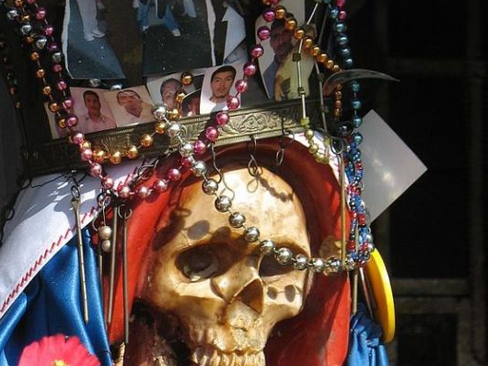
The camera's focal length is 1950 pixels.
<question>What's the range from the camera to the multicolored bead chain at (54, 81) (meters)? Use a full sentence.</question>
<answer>Seen from the camera, the multicolored bead chain at (54, 81) lies at a depth of 1.21 meters.</answer>
